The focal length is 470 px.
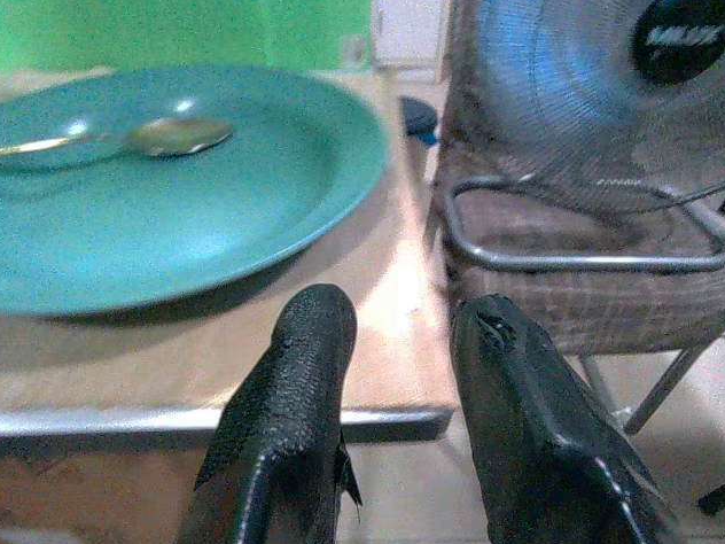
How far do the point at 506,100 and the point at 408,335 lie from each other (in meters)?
0.48

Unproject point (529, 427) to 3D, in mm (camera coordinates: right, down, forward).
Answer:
(22, 21, 61)

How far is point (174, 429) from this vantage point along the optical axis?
14.1 cm

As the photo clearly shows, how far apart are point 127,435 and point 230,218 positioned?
0.10 metres

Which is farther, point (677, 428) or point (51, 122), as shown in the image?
point (677, 428)

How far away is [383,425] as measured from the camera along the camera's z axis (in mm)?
137

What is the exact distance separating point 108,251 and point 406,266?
0.398 ft

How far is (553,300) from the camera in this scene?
23.57 inches

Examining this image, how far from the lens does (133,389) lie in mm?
148

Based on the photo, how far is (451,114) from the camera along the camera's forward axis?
70.2 centimetres

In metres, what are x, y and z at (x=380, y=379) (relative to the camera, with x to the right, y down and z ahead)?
(0.005, 0.033, 0.143)

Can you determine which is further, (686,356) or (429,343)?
(686,356)

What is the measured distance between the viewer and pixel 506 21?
1.661 ft

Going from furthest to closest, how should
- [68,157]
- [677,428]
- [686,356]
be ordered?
[677,428] → [686,356] → [68,157]

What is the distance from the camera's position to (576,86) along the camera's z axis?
1.689 ft

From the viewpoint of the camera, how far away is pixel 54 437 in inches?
5.57

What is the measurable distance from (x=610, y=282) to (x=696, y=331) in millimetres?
151
